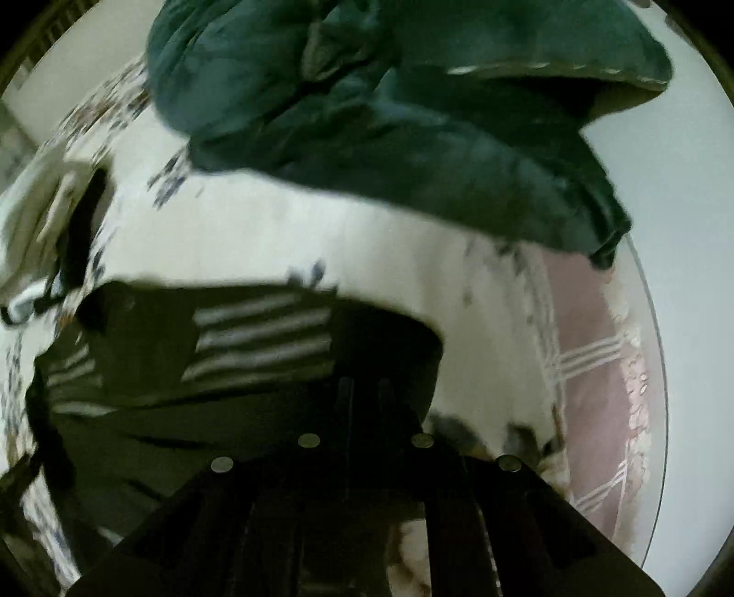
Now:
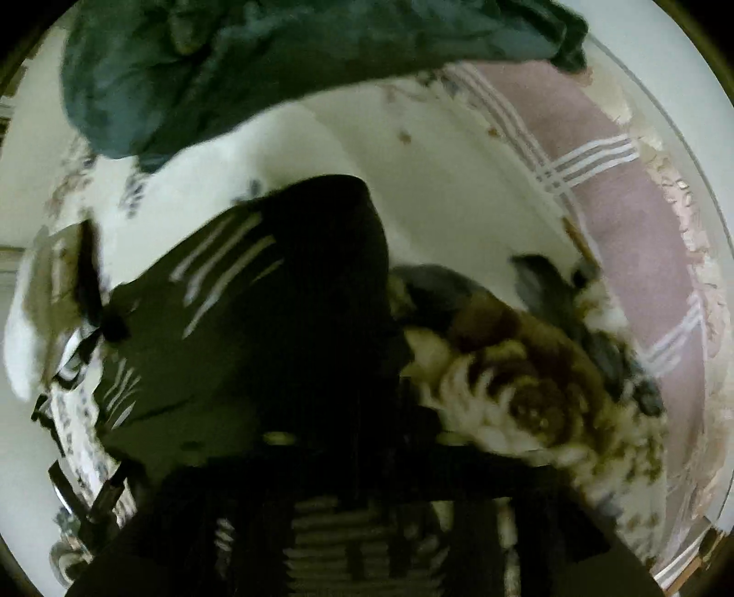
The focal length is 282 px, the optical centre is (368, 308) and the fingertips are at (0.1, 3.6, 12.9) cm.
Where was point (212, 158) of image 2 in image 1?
[277, 205]
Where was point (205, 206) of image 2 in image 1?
[252, 256]
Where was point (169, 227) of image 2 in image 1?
[197, 248]
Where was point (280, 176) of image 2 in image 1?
[351, 277]
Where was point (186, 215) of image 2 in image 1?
[225, 250]
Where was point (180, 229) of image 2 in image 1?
[213, 262]
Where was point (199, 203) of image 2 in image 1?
[246, 247]
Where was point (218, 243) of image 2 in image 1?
[268, 316]
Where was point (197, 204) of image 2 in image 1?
[242, 247]
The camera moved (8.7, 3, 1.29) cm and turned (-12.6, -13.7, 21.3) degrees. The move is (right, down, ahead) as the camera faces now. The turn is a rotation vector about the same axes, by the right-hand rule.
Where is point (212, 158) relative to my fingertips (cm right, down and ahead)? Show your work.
In image 1: (277, 205)
Lens distortion: too large to triangulate
Depth by eye ≈ 21.6 cm
Right of the camera ≈ -15.3 cm
Down from the camera ≈ -14.6 cm
Offset = (right, down, depth) − fingertips = (-15.3, -14.6, 21.6) − (0.1, 3.6, 12.9) = (-15.4, -18.2, 8.7) cm
Between the fingers? no
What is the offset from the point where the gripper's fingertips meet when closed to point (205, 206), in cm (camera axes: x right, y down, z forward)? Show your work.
In image 1: (252, 256)
Lens distortion: too large to triangulate
Depth by eye ≈ 21.5 cm
Right of the camera ≈ -15.0 cm
Down from the camera ≈ -9.3 cm
Offset = (right, down, depth) − fingertips = (-15.0, -9.3, 21.5) − (0.1, 3.6, 12.9) = (-15.1, -12.9, 8.6) cm
Between the fingers? no
